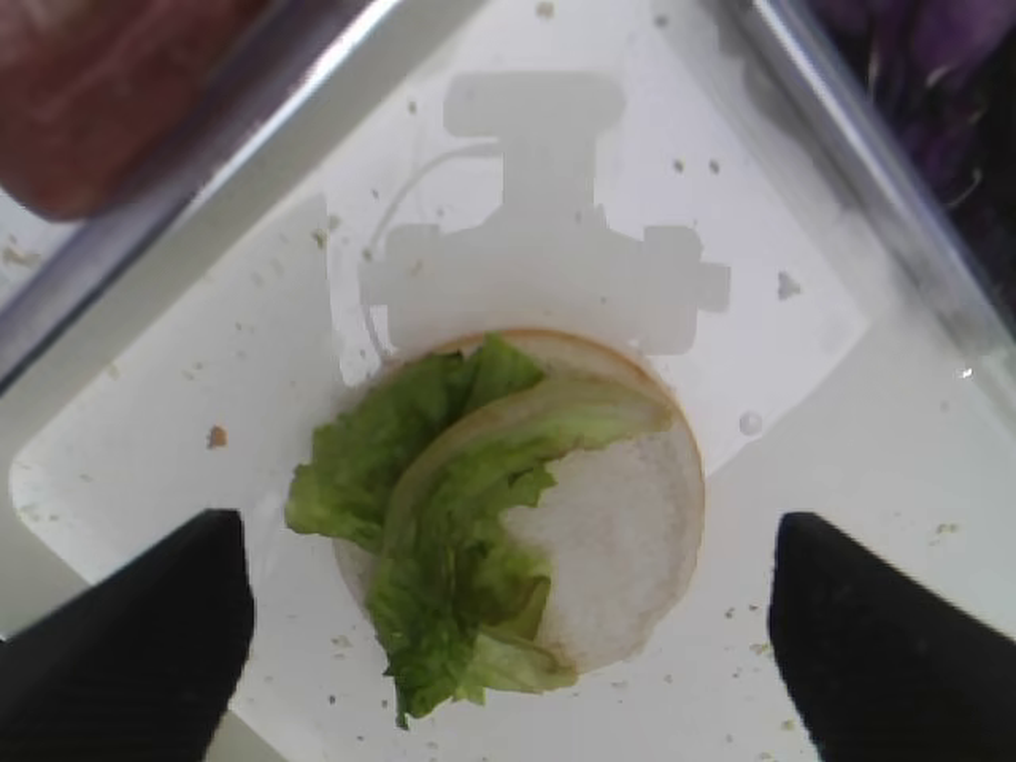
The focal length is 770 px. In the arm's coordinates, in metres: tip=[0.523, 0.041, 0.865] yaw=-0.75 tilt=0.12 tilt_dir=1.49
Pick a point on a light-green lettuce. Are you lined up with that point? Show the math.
Light-green lettuce: pixel (453, 526)
Spot straight below the gripper: (527, 446)
Gap right in the picture ≈ -0.017 m
Gap up in the picture ≈ -0.020 m
Picture right, in the arm's axes = (cos(yaw), sin(yaw)) = (cos(-0.75), sin(-0.75)) = (0.732, -0.682)
Picture up, in the arm's axes = (-sin(yaw), cos(yaw)) = (0.682, 0.732)
Move = gap right × picture right + gap up × picture up = -0.017 × (0.732, -0.682) + (-0.020) × (0.682, 0.732) = (-0.026, -0.003) m
Target = tip + move = (0.523, 0.041) + (-0.026, -0.003) = (0.497, 0.038) m
Length of the move = √((-0.026)² + (-0.003)²) = 0.026 m
Lined up (within 0.02 m)? 0.026 ≥ 0.02, so no
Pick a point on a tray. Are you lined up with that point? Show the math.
Tray: pixel (826, 461)
Spot straight below the gripper: (527, 446)
Gap right in the picture ≈ 0.076 m
Gap up in the picture ≈ -0.017 m
Picture right, in the arm's axes = (cos(yaw), sin(yaw)) = (cos(-0.75), sin(-0.75)) = (0.732, -0.682)
Picture up, in the arm's axes = (-sin(yaw), cos(yaw)) = (0.682, 0.732)
Move = gap right × picture right + gap up × picture up = 0.076 × (0.732, -0.682) + (-0.017) × (0.682, 0.732) = (0.044, -0.064) m
Target = tip + move = (0.523, 0.041) + (0.044, -0.064) = (0.567, -0.023) m
Length of the move = √(0.044² + (-0.064)²) = 0.078 m
Lined up (within 0.02 m)? 0.078 ≥ 0.02, so no
